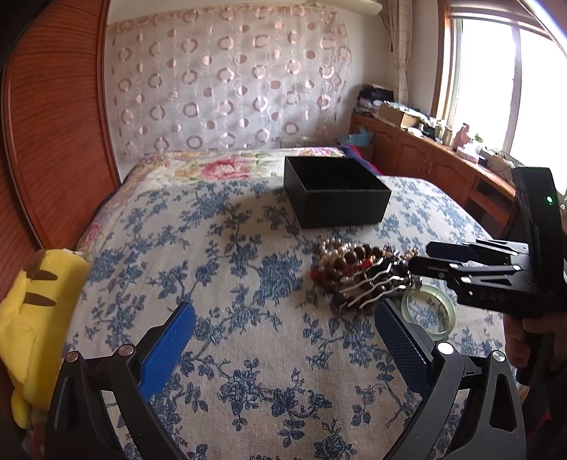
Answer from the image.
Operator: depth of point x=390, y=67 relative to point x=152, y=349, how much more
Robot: Something like 1.61m.
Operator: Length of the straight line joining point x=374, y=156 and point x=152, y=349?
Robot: Somewhere around 2.15m.
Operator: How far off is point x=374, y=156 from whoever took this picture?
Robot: 1.88m from the camera.
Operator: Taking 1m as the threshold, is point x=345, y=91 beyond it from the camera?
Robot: yes
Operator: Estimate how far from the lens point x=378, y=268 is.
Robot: Somewhere near 0.22m.
